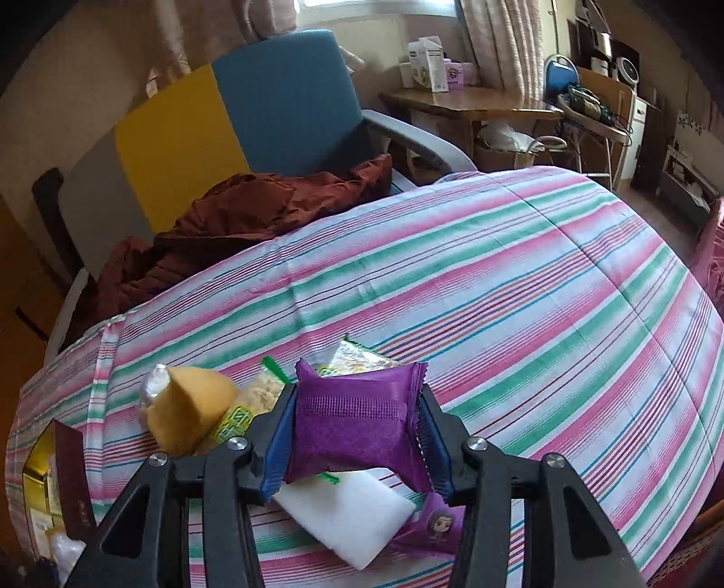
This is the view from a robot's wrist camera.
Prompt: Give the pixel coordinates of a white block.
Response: x=349, y=520

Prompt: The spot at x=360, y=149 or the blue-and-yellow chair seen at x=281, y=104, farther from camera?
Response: the spot at x=360, y=149

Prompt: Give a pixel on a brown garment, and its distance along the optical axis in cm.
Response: x=254, y=208, 41.5 centimetres

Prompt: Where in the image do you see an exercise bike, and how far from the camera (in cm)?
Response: can't see any exercise bike

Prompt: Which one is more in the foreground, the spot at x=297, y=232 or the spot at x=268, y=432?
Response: the spot at x=268, y=432

